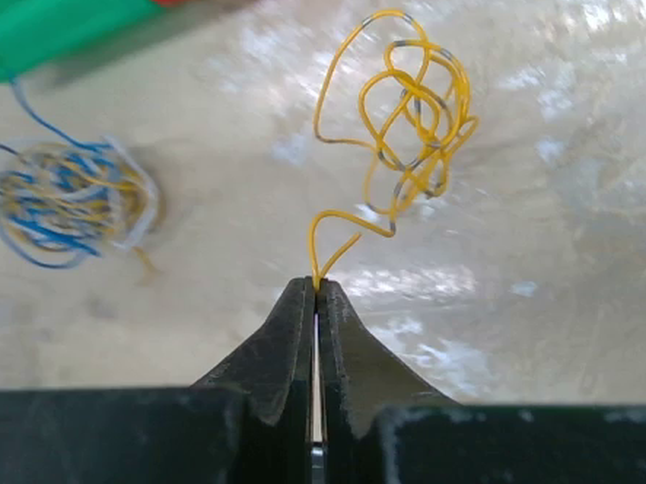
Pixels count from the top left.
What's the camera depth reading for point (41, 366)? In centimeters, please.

37.4

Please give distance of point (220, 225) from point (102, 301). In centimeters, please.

10.2

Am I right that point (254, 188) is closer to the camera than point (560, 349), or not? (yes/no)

no

